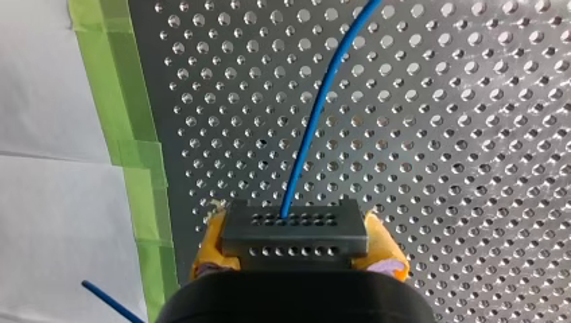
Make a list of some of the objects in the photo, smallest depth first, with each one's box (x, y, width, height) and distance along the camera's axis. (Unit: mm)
1. perforated metal plate: [131, 0, 440, 323]; 312 mm
2. green masking tape: [69, 0, 109, 322]; 326 mm

